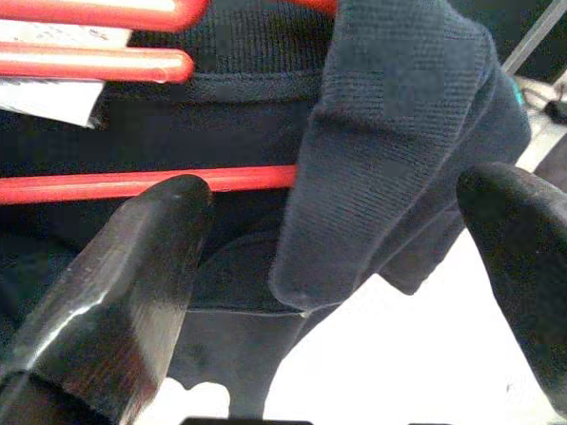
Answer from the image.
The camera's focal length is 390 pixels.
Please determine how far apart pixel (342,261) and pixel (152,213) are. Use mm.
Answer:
66
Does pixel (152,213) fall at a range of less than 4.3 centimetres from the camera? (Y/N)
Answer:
N
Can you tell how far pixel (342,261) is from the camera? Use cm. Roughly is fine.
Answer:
12
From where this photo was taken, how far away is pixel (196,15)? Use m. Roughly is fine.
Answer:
0.08
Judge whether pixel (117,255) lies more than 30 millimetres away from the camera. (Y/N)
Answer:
Y
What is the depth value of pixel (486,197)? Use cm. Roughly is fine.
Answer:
9
